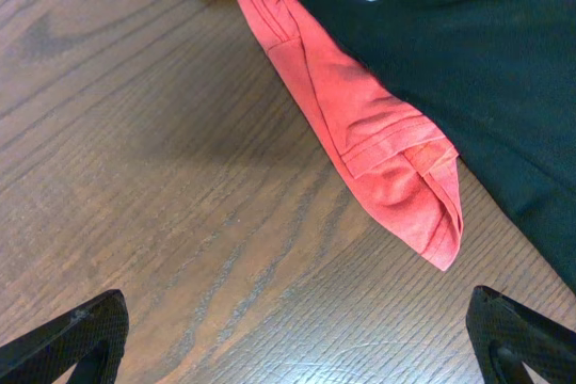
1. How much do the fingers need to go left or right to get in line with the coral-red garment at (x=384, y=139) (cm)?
right 5.5
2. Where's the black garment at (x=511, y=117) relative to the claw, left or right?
right
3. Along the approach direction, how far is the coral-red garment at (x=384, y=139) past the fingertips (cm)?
13.7
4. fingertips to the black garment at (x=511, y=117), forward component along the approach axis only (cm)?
15.1
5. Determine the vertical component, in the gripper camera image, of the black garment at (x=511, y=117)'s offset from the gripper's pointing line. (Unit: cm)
up 2.2
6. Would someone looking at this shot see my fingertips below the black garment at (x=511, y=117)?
yes
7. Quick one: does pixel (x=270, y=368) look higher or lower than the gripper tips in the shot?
lower
